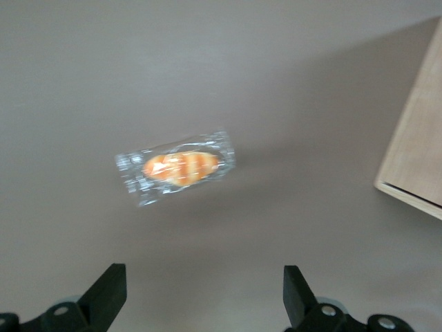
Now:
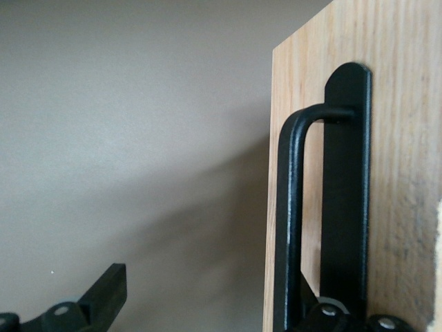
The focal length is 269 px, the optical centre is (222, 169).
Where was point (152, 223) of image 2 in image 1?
[286, 66]
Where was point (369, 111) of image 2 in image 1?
out of view
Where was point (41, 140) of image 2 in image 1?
out of view
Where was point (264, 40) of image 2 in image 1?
out of view
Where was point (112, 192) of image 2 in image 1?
[267, 35]
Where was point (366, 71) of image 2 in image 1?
out of view
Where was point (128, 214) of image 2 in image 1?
[272, 54]
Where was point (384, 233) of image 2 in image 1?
out of view
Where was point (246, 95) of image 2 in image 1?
out of view
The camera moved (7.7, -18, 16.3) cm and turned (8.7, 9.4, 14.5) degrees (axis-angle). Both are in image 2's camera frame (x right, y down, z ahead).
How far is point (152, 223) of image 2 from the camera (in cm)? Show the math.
Same point in image 1: (286, 66)
Lens distortion: small
With the camera's turn undone = (286, 66) rotated by (-8.7, -9.4, -14.5) degrees = (218, 105)
Disparity in y = 105 - 223 = -118 px
Pixels from centre = 105 - 169 = -64 px
Depth = (focal length * move down - pixels from centre * move ahead) / disparity = (269 * (-18) - (-64) * 16.3) / (-118) = (-4842 - (-1043.2)) / (-118) = -3798.8 / (-118) = 32.2 cm
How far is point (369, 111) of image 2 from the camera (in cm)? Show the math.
Same point in image 1: out of view, so can't triangulate
Depth ~ 11.3 cm
